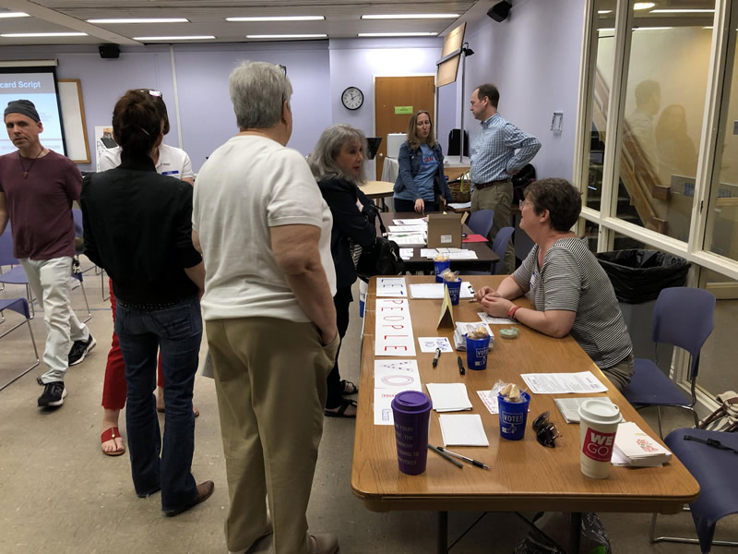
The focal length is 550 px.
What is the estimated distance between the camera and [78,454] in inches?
105

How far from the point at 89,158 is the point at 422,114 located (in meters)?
7.65

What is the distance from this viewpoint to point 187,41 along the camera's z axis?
9.31 meters

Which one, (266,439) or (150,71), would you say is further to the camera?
(150,71)

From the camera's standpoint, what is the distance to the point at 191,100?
9836 millimetres

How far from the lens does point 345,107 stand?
31.2ft

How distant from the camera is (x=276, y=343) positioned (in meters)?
1.50

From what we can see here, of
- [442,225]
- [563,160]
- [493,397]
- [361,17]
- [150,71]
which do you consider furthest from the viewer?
[150,71]

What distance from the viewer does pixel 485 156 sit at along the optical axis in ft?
15.5

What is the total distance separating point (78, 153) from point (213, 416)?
8.75m

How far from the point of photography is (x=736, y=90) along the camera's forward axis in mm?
2713

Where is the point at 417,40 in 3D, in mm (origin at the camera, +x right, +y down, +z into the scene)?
(817, -3992, 9312)

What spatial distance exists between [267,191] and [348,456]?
160cm

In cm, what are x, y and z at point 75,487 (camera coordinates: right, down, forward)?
(-128, 92, 240)

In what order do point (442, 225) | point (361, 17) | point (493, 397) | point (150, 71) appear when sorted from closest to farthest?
point (493, 397) < point (442, 225) < point (361, 17) < point (150, 71)

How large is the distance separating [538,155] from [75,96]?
830 centimetres

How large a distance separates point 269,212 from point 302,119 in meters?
9.06

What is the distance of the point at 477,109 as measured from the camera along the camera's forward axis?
471cm

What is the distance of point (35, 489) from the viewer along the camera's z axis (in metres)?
2.40

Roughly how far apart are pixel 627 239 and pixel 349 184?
262 centimetres

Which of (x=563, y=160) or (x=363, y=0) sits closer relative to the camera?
(x=563, y=160)

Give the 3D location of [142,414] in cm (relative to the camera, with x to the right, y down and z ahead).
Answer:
(-86, 52, 210)
